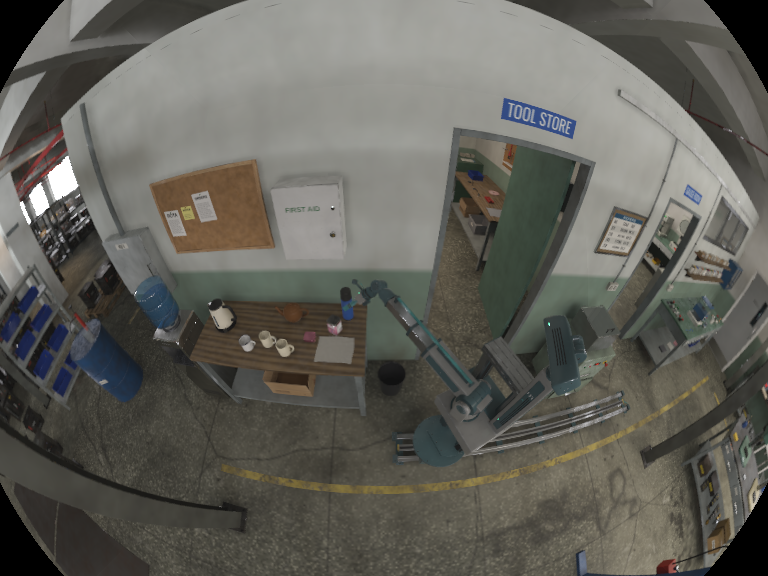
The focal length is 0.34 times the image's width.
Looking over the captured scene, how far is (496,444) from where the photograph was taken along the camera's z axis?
1850 millimetres

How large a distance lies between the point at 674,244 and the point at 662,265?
2.412 feet

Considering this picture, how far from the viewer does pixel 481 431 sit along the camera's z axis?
3.479 feet

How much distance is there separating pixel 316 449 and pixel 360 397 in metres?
0.679

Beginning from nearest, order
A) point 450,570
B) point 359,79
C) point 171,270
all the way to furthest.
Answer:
point 359,79 → point 450,570 → point 171,270

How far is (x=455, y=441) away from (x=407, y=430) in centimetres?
46.3

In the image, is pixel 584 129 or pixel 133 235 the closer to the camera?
pixel 584 129

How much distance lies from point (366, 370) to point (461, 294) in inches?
62.62

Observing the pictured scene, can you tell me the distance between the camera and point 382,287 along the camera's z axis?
1.297 meters

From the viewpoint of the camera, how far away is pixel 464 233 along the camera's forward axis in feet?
14.352

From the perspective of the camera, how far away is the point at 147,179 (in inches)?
44.84

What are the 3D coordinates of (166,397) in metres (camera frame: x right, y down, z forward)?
(-2.377, 1.197, 1.951)

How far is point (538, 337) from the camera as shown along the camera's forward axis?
7.773ft

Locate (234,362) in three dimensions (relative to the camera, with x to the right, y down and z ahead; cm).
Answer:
(-100.2, 49.9, 149.3)

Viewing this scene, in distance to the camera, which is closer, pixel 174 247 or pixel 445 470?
pixel 174 247

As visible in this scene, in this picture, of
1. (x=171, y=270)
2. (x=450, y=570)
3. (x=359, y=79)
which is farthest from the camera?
(x=171, y=270)

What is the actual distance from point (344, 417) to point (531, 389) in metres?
1.742

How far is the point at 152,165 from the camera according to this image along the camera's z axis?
1.083m

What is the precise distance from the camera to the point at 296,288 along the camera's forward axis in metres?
1.852

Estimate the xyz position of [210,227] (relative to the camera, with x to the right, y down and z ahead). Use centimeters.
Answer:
(-116.5, -40.6, 144.2)

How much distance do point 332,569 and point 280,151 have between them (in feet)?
9.220

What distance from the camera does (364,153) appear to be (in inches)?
47.62
